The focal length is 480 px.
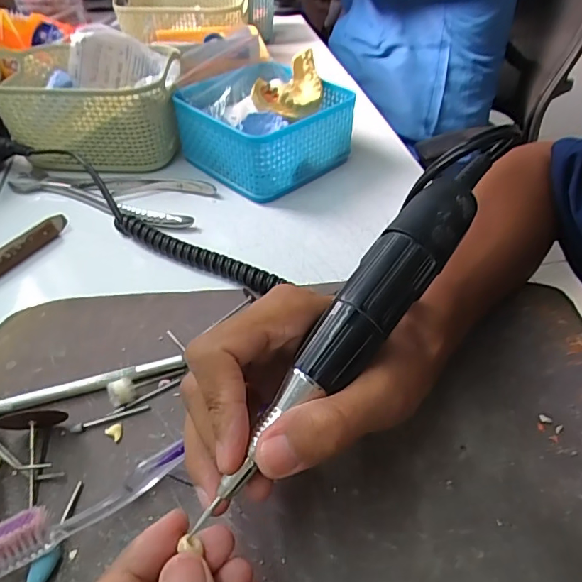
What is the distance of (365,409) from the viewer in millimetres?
173

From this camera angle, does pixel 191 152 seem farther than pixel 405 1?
No

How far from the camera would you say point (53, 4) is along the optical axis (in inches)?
26.80

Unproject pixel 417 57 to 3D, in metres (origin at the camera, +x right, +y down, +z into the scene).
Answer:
(0.266, -0.490, 1.009)

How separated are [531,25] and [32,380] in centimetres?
159.4

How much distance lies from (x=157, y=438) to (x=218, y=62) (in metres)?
0.378

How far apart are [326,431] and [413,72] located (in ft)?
3.406

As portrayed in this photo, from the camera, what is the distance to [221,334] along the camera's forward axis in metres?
0.181

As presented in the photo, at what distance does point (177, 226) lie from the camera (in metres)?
0.398

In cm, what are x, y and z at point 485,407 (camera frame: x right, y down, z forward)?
(11.0, 6.6, 27.2)

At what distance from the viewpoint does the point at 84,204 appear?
431mm

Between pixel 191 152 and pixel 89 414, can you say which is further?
pixel 191 152

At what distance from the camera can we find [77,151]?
0.443m

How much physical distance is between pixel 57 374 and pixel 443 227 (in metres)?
0.237

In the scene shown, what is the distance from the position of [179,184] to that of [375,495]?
31.7cm

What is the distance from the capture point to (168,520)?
0.569 ft

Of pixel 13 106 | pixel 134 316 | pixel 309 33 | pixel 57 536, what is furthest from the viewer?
pixel 309 33

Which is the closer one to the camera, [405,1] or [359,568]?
[359,568]

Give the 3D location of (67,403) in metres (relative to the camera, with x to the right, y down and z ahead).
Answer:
(-0.129, 0.065, 0.277)

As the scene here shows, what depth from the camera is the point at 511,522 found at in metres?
0.228

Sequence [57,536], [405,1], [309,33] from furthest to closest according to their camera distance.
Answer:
[405,1]
[309,33]
[57,536]

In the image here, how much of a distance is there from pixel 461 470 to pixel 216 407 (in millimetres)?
143

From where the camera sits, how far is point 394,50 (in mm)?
1000
